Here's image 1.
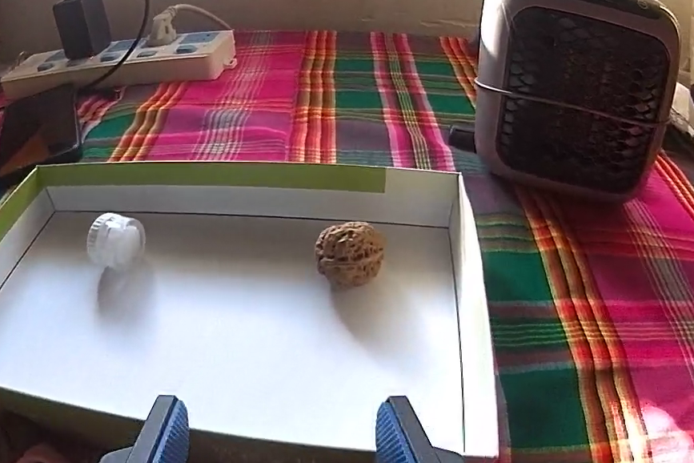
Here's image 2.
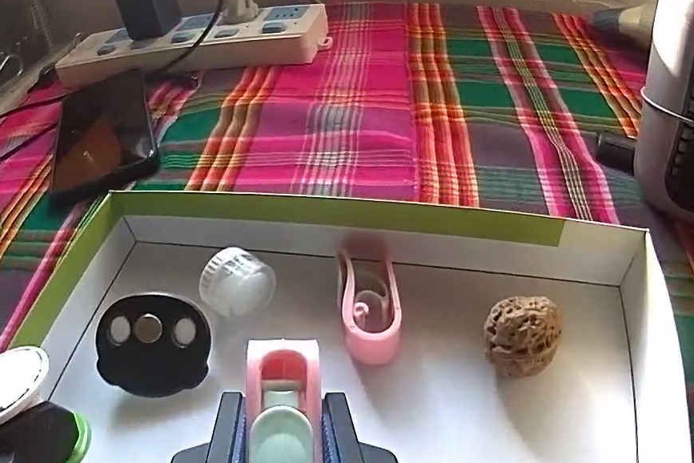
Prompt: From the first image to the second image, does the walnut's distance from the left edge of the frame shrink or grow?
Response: grow

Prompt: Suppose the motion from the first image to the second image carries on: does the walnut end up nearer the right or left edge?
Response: right

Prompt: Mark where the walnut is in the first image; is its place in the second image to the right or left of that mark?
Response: right

